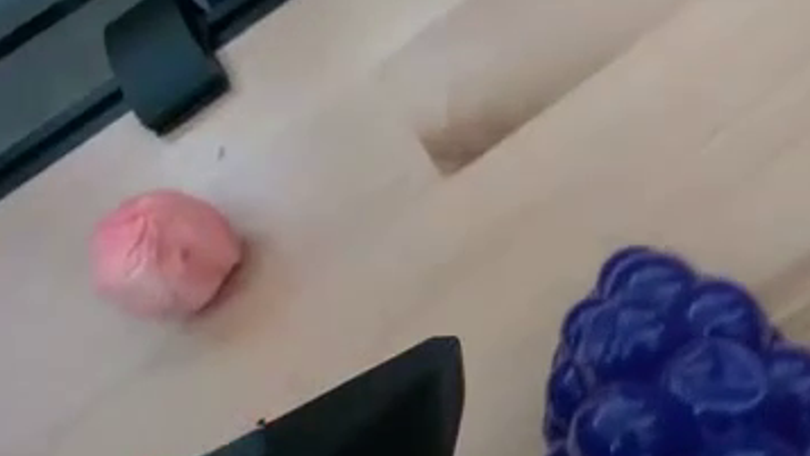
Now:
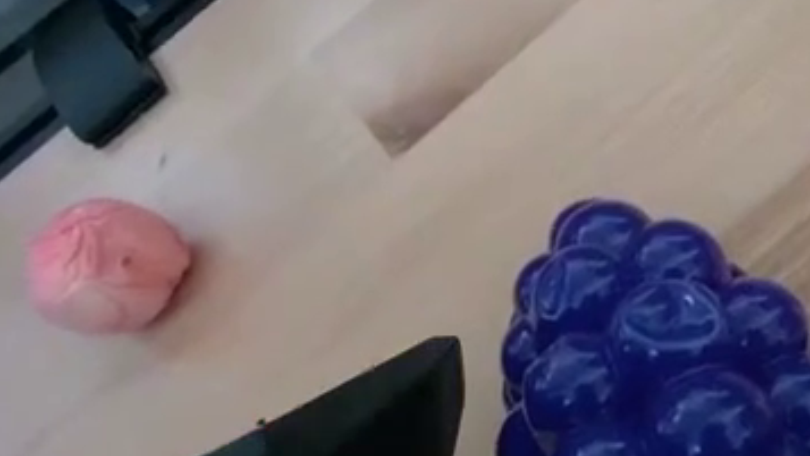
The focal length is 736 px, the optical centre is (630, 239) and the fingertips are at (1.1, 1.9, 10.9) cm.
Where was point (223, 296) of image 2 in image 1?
[271, 290]
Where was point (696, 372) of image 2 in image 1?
[739, 431]
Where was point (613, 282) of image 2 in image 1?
[662, 334]
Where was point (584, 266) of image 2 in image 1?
[635, 316]
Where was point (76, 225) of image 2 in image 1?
[141, 215]
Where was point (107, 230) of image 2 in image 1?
[169, 222]
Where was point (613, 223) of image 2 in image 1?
[663, 275]
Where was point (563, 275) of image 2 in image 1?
[616, 324]
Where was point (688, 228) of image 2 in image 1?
[736, 289]
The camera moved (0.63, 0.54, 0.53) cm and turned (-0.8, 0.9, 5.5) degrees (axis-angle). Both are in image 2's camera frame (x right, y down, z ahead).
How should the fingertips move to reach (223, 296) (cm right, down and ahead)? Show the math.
Same point in image 1: (271, 290)
Lens distortion: small
Without the rotation = (271, 290) rotated by (0.8, -0.9, -5.5) degrees = (263, 315)
Shift in x = 263 − 223 = 40 px
Pixels from centre = 263 − 630 = -367 px
Depth = (focal length × move right − pixels from centre × move ahead) / shift = (736 × 0.63 − (-367) × 0.53) / 40 = (463.68 − (-194.51)) / 40 = 658.19 / 40 = 16.5 cm
Right of the camera = (x − centre x) × depth / focal length = (223 − 630) × 16.5 / 736 = -9.1 cm
Down from the camera = (y − centre y) × depth / focal length = (296 − 239) × 16.5 / 736 = 1.3 cm
From the fingertips = (right, down, depth) − fingertips = (-9.1, 1.3, 16.5) − (1.1, 1.9, 10.9) = (-10.2, -0.6, 5.6) cm
Between the fingers? no
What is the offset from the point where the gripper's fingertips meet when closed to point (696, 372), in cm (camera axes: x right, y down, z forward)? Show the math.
Same point in image 1: (739, 431)
Lens distortion: small
Without the rotation = (739, 431) rotated by (0.8, -0.9, -5.5) degrees = (744, 409)
Shift in x = 744 − 696 = 48 px
Pixels from centre = 744 − 630 = 114 px
Depth = (focal length × move right − pixels from centre × move ahead) / shift = (736 × 0.63 − 114 × 0.53) / 48 = (463.68 − 60.42) / 48 = 403.26 / 48 = 8.4 cm
Right of the camera = (x − centre x) × depth / focal length = (696 − 630) × 8.4 / 736 = 0.8 cm
Down from the camera = (y − centre y) × depth / focal length = (372 − 239) × 8.4 / 736 = 1.5 cm
From the fingertips = (right, down, depth) − fingertips = (0.8, 1.5, 8.4) − (1.1, 1.9, 10.9) = (-0.3, -0.4, -2.5) cm
Between the fingers? maybe
